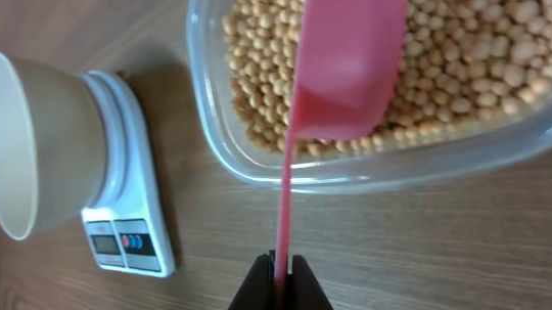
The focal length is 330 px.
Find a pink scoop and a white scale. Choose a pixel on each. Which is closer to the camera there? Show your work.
Pink scoop: pixel (357, 5), depth ≈ 11.1 cm
White scale: pixel (123, 217), depth ≈ 33.8 cm
Compare the depths: 11.1 < 33.8
Closer: pink scoop
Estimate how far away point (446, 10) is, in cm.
13.4
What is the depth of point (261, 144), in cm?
16.4
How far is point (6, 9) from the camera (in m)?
0.570
